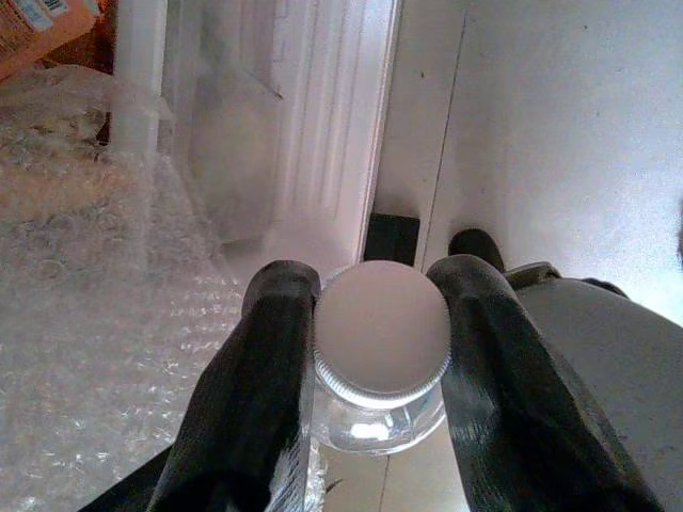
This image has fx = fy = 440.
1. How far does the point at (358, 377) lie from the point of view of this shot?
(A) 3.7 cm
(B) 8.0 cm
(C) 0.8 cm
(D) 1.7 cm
(B)
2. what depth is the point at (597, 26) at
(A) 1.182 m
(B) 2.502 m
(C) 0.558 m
(C)
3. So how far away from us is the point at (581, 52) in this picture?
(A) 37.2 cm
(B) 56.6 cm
(B)
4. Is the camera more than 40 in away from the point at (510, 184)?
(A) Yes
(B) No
(B)
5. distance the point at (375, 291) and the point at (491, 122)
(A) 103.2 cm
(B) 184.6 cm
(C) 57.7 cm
(C)
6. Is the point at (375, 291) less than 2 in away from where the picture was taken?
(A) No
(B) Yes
(A)
